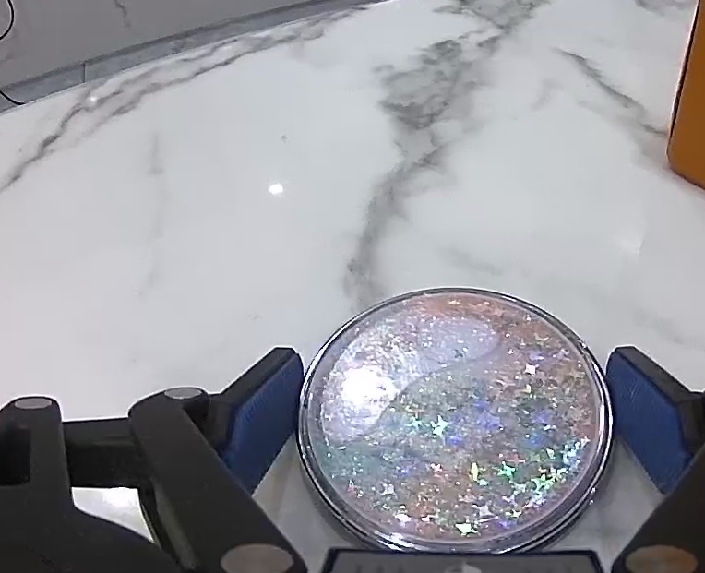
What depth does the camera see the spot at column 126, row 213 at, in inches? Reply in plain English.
The spot at column 126, row 213 sits about 8.9 inches away.
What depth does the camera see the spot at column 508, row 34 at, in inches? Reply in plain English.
The camera is 11.0 inches from the spot at column 508, row 34.
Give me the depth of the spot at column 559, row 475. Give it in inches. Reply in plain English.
It's roughly 4.8 inches from the lens.
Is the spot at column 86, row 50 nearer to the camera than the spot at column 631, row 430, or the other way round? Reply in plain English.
The spot at column 631, row 430 is closer to the camera.
